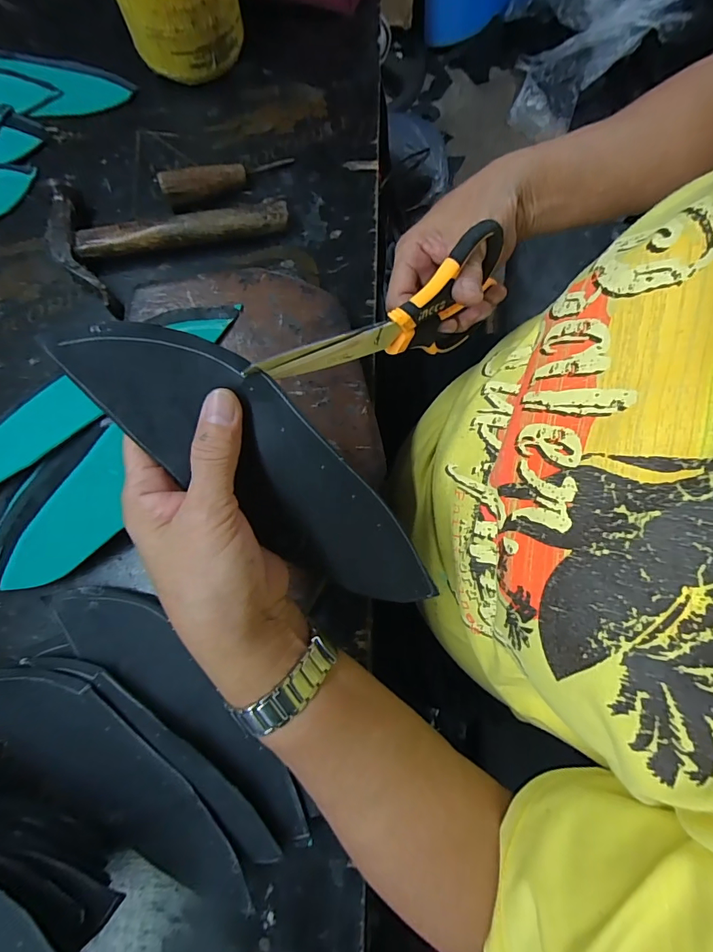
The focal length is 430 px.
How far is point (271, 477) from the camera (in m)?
0.21
